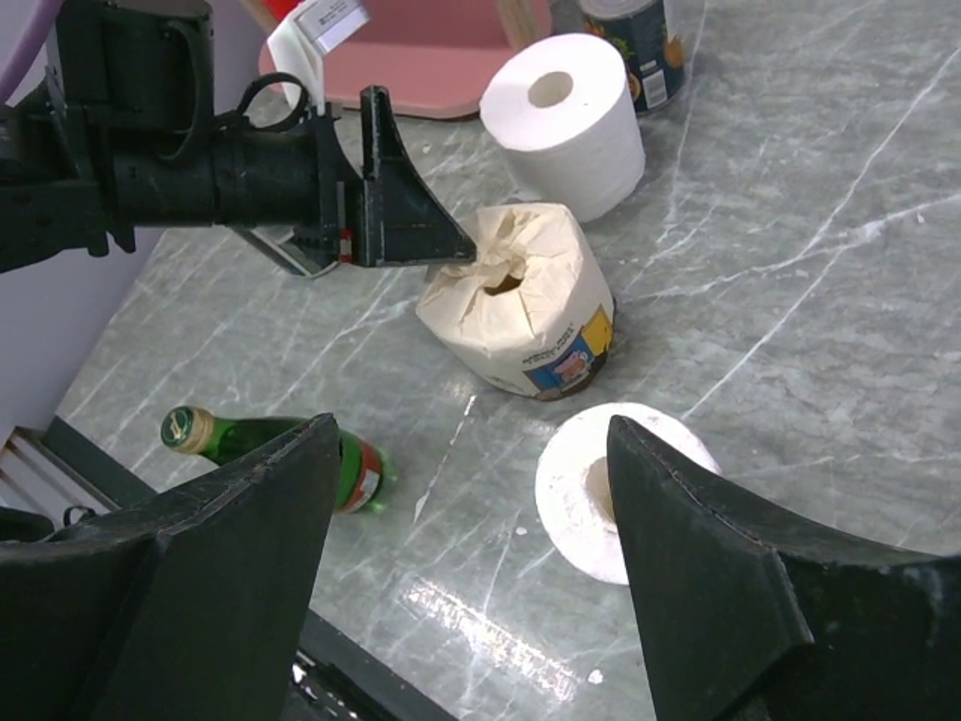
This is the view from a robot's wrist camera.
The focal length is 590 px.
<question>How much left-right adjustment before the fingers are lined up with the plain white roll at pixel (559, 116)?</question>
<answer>5.2 cm to the right</answer>
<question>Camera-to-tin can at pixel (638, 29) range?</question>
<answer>44.2 cm</answer>
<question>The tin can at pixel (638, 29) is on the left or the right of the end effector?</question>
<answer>right</answer>
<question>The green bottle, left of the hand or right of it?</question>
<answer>left</answer>
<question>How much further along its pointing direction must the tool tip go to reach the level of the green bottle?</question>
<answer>10.3 cm</answer>
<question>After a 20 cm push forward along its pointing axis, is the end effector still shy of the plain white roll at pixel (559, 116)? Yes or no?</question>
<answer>yes</answer>
